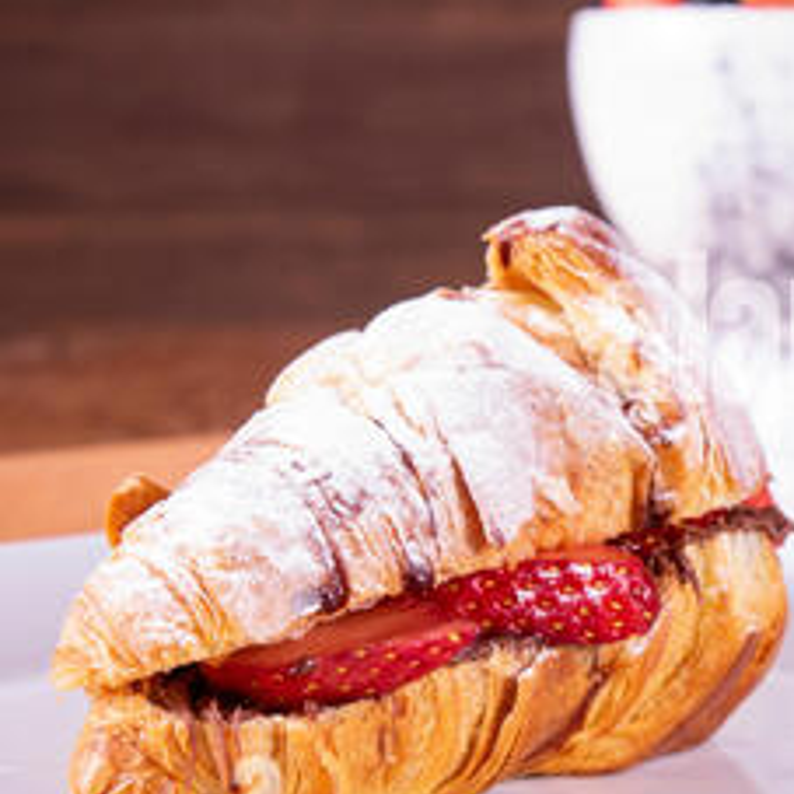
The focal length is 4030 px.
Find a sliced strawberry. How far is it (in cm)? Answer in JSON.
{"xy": [348, 655], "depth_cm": 62.5}
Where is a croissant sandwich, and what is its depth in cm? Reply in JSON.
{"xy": [438, 561], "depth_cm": 63.1}
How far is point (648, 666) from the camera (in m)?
0.656
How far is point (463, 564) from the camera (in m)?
0.634
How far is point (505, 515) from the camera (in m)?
0.637
